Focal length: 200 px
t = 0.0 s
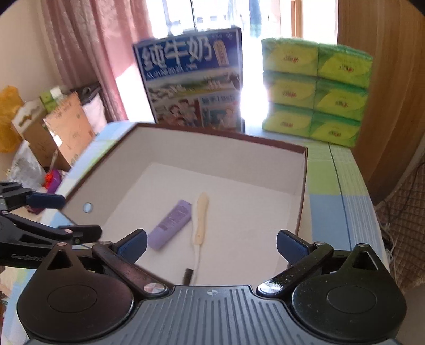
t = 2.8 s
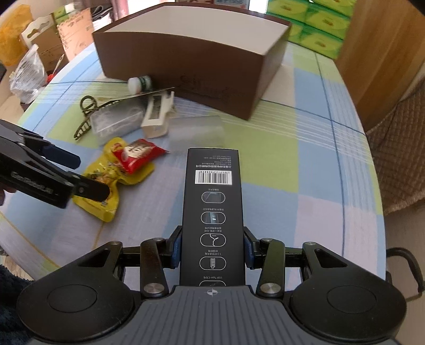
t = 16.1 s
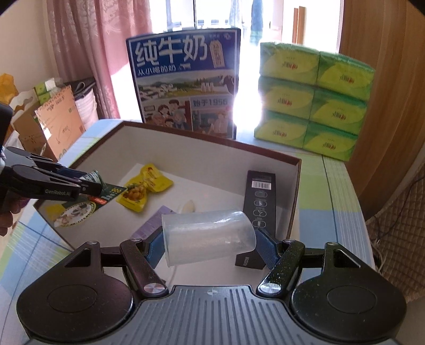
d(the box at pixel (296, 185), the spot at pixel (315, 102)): 26.2 cm
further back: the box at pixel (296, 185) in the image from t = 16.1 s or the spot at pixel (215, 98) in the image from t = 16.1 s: The spot at pixel (215, 98) in the image from t = 16.1 s
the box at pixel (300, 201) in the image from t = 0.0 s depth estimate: 22.6 cm
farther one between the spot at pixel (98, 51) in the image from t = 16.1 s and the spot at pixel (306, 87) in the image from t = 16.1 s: The spot at pixel (98, 51) in the image from t = 16.1 s
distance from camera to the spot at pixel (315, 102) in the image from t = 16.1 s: 37.1 cm
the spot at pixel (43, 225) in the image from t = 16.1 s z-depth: 32.0 cm
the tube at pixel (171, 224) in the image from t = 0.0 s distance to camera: 32.7 cm
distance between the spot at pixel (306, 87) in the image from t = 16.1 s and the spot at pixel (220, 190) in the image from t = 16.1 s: 29.2 cm
